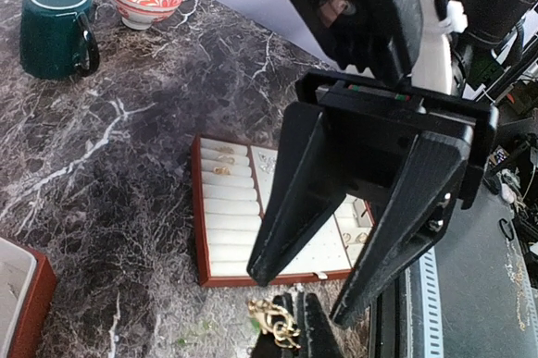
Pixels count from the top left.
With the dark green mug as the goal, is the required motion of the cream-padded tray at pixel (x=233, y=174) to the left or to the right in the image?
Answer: left
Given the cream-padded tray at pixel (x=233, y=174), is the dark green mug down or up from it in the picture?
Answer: up
